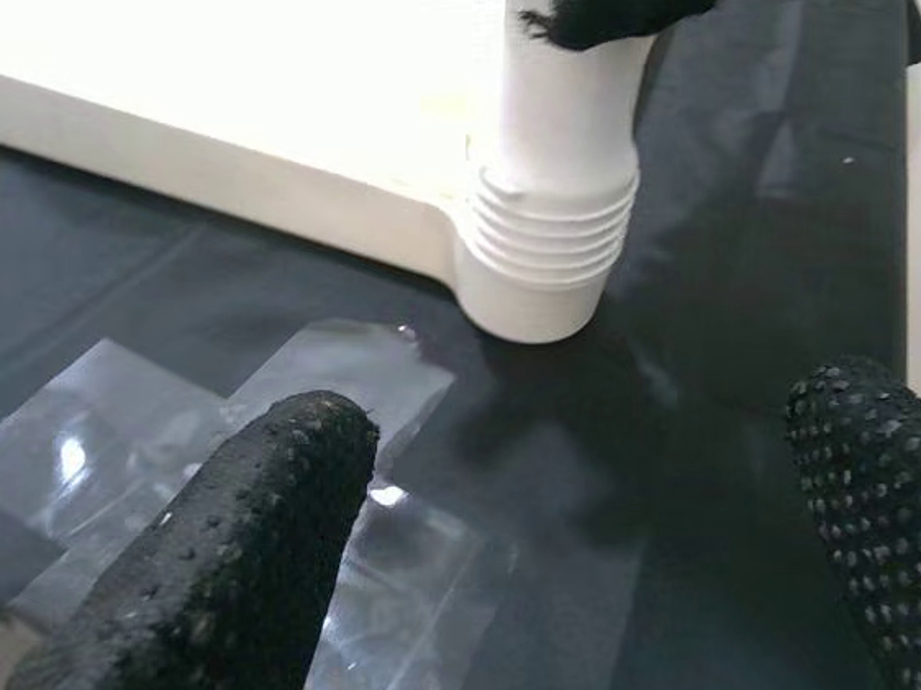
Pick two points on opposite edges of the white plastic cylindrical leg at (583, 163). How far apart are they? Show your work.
Physical size ≈ 4.6 cm
Edges: (489, 144), (638, 174)
Size in pixels = √((638 - 489)² + (174 - 144)²) = 152 px
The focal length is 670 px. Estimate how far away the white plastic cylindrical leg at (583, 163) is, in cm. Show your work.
Depth = focal length · physical size / size in pixels = 670 · 4.6 / 152 = 20.3 cm
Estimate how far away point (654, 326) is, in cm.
24.4
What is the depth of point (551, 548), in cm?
18.2
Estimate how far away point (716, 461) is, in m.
0.21
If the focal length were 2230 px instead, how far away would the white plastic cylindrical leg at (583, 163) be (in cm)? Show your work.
Depth = focal length · physical size / size in pixels = 2230 · 4.6 / 152 = 67.5 cm
